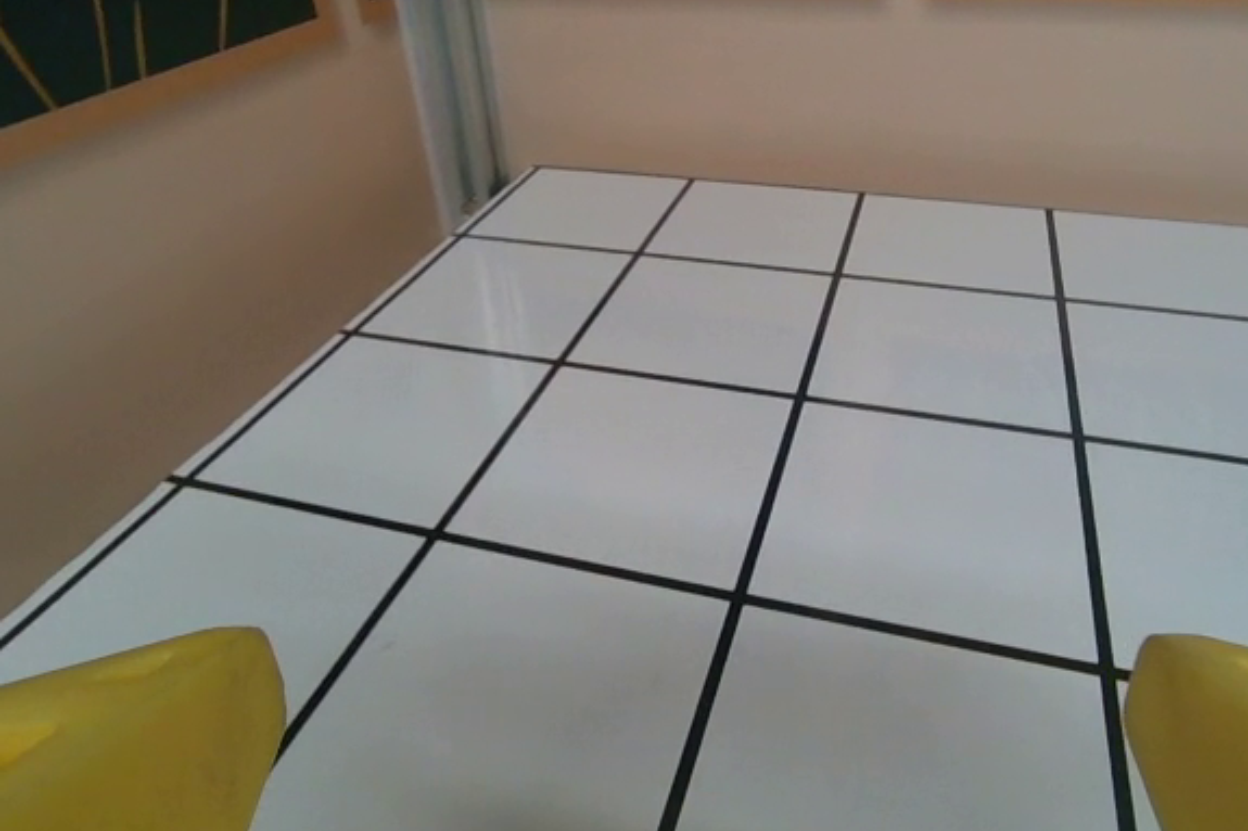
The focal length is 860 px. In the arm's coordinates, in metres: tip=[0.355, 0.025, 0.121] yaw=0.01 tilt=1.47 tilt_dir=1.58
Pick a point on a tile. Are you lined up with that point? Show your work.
Tile: at (500, 736)
Where the gripper would land if lowered straight down: below the image
Gap right in the image ≈ -0.052 m
Gap up in the image ≈ 0.071 m
Image right, in the arm's axes = (cos(yaw), sin(yaw)) = (cos(0.01), sin(0.01)) = (1.000, 0.010)
Image up, in the arm's axes = (-sin(yaw), cos(yaw)) = (-0.010, 1.000)
Move = gap right * image right + gap up * image up = -0.052 * (1.000, 0.010) + 0.071 * (-0.010, 1.000) = (-0.053, 0.070) m
Target = tip + move = (0.355, 0.025) + (-0.053, 0.070) = (0.302, 0.095) m
Length of the move = sqrt((-0.053)^2 + 0.070^2) = 0.088 m
Lined up (within 0.02 m)? 0.088 >= 0.02, so no
